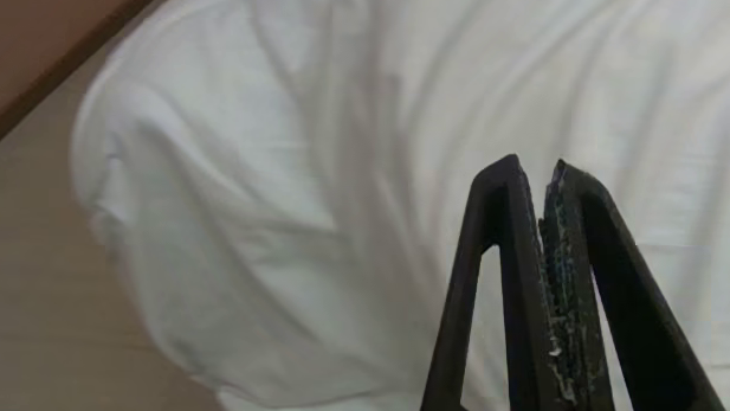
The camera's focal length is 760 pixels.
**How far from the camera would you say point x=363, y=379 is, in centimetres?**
53.2

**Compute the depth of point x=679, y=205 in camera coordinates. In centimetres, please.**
32.9

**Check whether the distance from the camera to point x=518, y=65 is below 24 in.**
yes

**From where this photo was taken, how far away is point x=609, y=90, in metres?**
0.338

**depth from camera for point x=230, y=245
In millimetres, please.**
504

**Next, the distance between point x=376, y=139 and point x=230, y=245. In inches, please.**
5.8

